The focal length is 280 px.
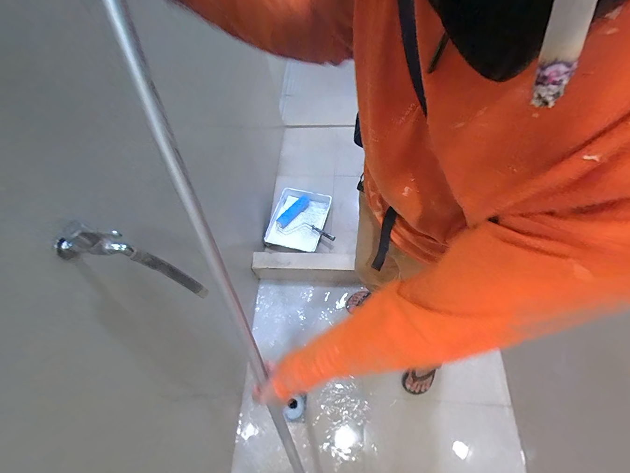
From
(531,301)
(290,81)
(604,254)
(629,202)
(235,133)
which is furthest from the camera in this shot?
(290,81)

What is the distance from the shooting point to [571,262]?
183mm

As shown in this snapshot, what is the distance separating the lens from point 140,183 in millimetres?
502

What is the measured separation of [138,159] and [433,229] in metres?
0.480

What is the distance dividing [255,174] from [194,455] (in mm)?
1298

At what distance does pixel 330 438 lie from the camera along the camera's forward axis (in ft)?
3.718

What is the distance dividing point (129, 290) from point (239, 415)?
85.7 centimetres

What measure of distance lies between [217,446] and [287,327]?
0.523m

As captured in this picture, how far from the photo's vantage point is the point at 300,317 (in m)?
1.322

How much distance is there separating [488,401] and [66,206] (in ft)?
4.781

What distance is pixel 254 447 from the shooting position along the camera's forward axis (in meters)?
1.107

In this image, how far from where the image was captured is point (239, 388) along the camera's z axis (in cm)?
118.4

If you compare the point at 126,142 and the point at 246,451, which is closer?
the point at 126,142

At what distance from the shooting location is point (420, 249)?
19.56 inches

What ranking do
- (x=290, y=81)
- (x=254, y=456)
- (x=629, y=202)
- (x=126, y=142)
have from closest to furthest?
(x=629, y=202) < (x=126, y=142) < (x=254, y=456) < (x=290, y=81)

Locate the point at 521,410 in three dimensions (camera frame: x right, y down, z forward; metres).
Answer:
(0.745, 0.627, 1.009)

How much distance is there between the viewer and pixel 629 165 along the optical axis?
139 mm

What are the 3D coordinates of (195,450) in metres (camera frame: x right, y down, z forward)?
(-0.454, 0.809, 1.058)

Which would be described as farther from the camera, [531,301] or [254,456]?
[254,456]

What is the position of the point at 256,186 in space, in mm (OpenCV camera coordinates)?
(-334, -283, 1592)

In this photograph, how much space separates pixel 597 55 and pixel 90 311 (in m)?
0.755

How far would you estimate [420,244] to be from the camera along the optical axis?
19.24 inches

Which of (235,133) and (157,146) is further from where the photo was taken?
(235,133)
